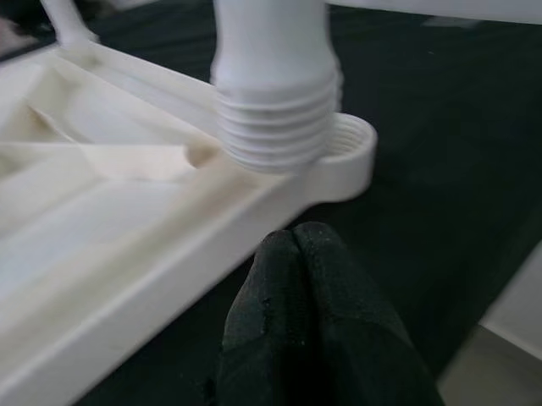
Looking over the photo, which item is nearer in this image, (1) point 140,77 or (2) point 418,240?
(2) point 418,240

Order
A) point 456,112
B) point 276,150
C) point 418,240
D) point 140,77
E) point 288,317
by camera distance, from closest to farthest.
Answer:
point 288,317, point 276,150, point 418,240, point 456,112, point 140,77

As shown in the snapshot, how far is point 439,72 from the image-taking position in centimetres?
30.8

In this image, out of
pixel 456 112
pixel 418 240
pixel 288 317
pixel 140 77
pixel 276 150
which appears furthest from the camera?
pixel 140 77

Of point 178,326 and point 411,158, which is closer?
point 178,326

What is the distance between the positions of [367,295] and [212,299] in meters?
0.116

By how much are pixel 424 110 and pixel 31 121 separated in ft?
1.104

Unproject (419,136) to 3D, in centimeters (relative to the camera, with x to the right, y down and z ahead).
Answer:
(10.1, -4.8, 24.0)

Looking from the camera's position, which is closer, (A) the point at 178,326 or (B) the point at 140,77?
(A) the point at 178,326

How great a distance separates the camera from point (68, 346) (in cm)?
12.4

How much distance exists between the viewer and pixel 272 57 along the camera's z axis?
11.1 centimetres

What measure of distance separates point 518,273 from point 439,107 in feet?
0.470

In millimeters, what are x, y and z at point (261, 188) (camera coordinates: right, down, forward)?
(-7, -8, 166)

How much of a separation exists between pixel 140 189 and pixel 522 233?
8.94 inches

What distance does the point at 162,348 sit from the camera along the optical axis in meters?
0.154

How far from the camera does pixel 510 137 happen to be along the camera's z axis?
0.743 feet

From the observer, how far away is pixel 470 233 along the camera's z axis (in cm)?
18.0

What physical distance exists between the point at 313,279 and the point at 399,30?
0.417 metres

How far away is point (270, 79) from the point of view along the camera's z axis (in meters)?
0.112

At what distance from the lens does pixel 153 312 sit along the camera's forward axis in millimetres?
145

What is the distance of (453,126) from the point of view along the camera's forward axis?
243mm

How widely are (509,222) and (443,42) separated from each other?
255mm

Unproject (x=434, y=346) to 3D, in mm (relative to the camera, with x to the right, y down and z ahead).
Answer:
(69, 61, 148)
